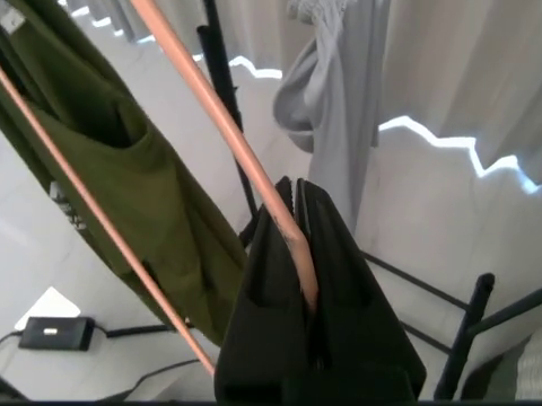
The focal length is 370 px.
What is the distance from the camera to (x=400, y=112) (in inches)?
53.90

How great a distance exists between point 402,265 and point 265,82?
3.217 feet

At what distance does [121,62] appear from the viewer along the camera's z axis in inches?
70.01

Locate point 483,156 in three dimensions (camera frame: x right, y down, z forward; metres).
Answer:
(0.737, -0.162, 1.255)

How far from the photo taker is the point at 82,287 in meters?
1.19

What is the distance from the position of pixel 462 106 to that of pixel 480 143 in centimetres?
15.0

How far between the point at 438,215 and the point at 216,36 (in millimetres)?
948

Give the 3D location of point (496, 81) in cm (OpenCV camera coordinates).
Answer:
(66.6, -35.9, 106.9)

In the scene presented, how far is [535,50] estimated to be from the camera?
93.3 centimetres

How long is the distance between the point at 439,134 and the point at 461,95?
0.644 feet

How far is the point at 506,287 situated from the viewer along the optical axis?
109.7 centimetres

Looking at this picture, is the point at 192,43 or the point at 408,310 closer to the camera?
the point at 408,310

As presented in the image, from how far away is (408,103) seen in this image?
4.347 feet

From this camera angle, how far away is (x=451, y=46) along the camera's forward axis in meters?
1.06

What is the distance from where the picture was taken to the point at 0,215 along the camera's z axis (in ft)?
4.42

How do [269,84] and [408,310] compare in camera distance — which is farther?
[269,84]

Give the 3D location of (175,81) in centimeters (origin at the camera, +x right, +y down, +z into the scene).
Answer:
(-44.1, -56.4, 167.2)

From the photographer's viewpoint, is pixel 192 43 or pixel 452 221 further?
pixel 192 43

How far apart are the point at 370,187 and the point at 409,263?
29.5 centimetres

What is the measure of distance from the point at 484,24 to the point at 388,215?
2.013 ft

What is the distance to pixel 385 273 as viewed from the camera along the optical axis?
3.769ft
